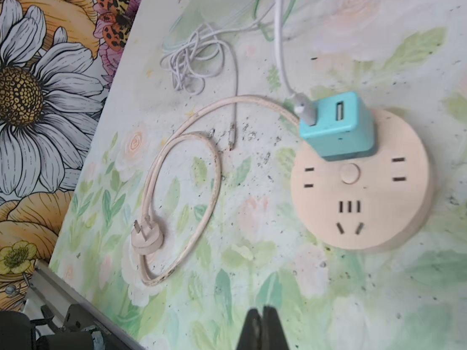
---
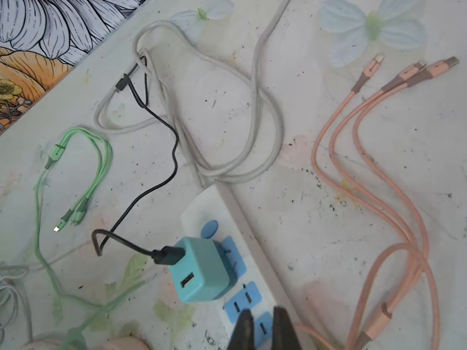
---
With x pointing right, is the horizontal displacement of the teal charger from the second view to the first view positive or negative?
positive

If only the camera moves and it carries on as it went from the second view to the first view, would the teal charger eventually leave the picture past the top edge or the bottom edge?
the top edge

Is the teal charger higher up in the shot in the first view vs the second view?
yes

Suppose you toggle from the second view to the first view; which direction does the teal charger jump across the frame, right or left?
right

